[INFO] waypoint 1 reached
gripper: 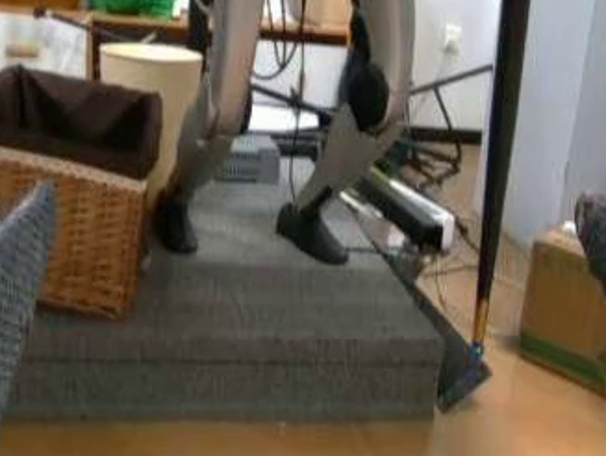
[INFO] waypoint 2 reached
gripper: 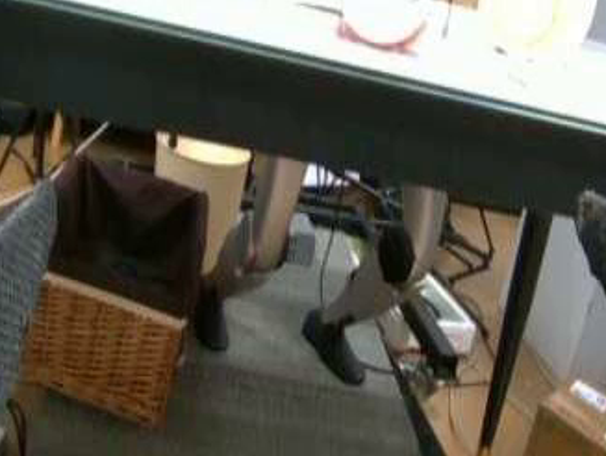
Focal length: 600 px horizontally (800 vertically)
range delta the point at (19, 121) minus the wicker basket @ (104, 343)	4.1 feet
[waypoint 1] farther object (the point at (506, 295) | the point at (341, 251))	the point at (506, 295)
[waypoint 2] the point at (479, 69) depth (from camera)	1.3 feet
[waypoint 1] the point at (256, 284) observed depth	3.8 feet
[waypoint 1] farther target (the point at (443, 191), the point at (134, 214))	the point at (443, 191)
